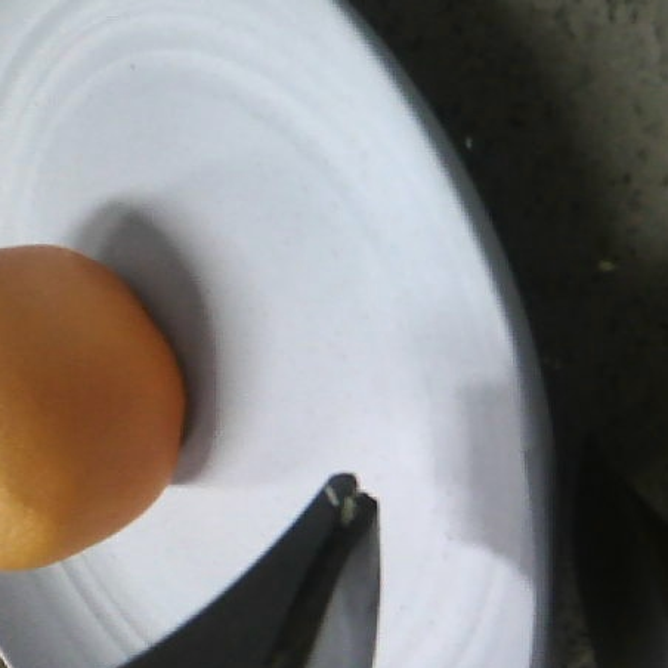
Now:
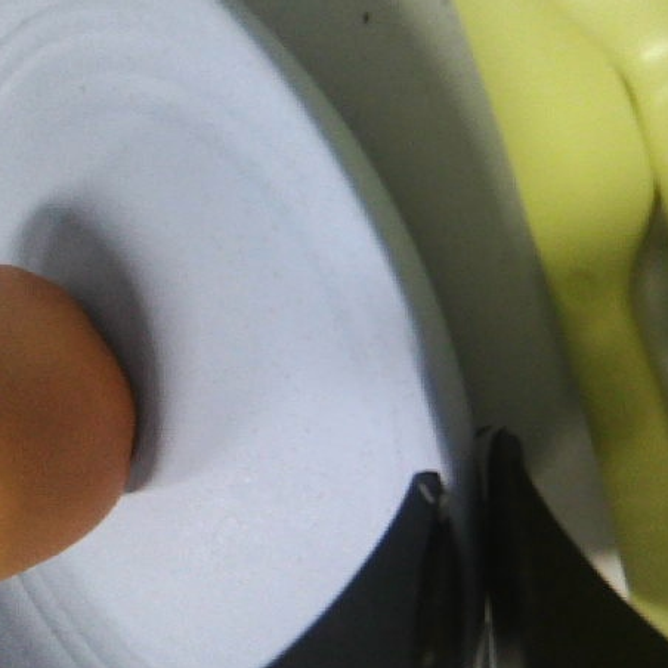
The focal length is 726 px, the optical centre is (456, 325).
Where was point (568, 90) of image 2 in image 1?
out of view
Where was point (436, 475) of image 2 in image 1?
on the gripper
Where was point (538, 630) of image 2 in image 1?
on the gripper
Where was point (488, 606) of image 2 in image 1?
on the gripper
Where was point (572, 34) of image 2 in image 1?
out of view
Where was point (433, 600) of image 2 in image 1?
on the gripper
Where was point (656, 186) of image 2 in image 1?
out of view
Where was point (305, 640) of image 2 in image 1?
on the gripper
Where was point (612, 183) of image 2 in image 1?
out of view
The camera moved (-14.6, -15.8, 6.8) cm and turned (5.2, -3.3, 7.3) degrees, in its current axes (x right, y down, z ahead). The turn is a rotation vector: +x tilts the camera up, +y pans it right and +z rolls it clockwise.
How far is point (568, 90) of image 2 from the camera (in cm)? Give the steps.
In image 1: out of view, so can't triangulate
Depth ~ 10.4 cm
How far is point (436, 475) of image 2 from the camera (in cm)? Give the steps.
In image 1: it moves with the camera, so can't triangulate
Depth ~ 11.0 cm
